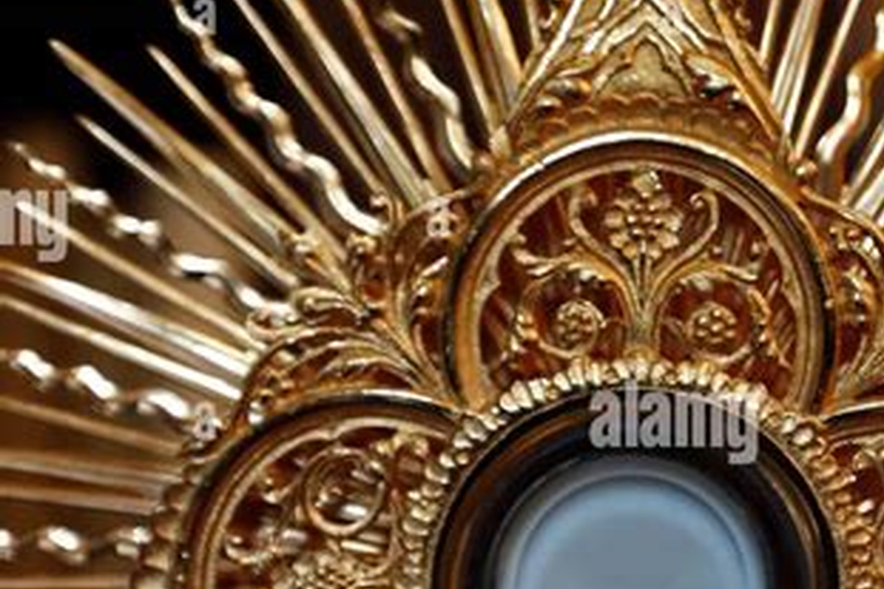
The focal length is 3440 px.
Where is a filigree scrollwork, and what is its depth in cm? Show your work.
Pixel: (640, 271)
Opposite edges: (461, 271), (820, 277)
Size in pixels = √((820 - 461)² + (277 - 271)²) = 359 px
Actual size ≈ 9.0 cm
Depth = focal length · actual size / size in pixels = 3440 · 9.0 / 359 = 86.2 cm
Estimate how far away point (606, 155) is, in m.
0.854
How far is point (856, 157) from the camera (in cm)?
90.0
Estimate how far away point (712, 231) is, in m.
0.859
